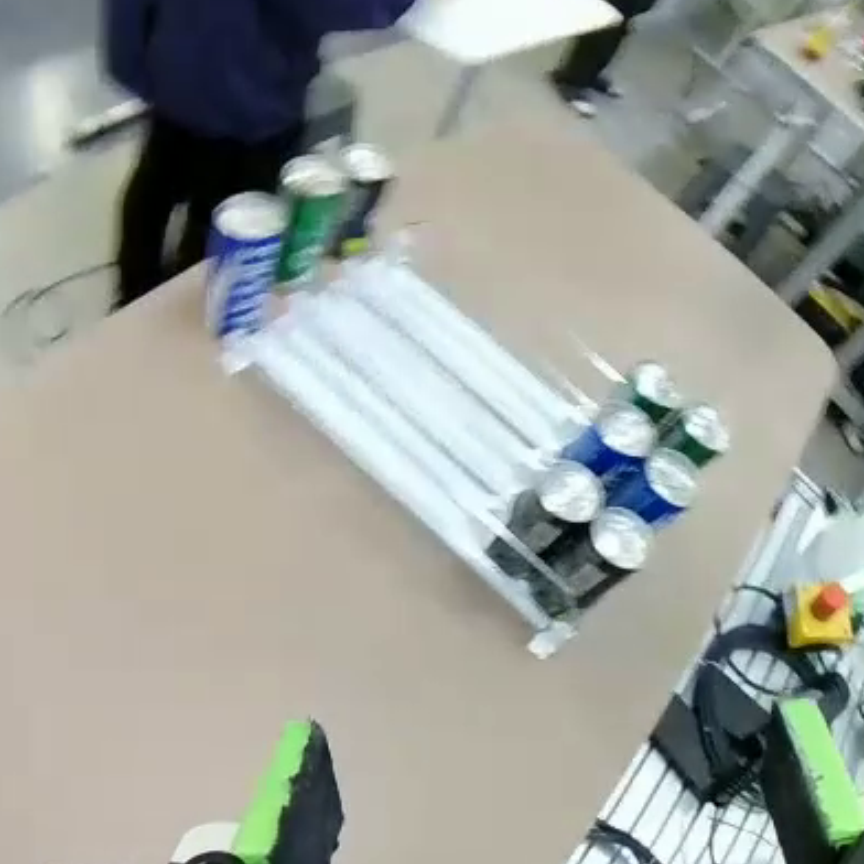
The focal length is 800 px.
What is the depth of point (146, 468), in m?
0.599
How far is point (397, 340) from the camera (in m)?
0.752
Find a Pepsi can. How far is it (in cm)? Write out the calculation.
Pixel: (660, 492)
Opposite edges: (635, 514), (688, 461)
Apparent span = √((688 − 635)² + (514 − 461)²) = 75 px
True span ≈ 6.1 cm
Distance from the camera = focal length × true span ÷ apparent span = 800 × 6.1 ÷ 75 = 65.1 cm
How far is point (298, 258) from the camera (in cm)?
69.3
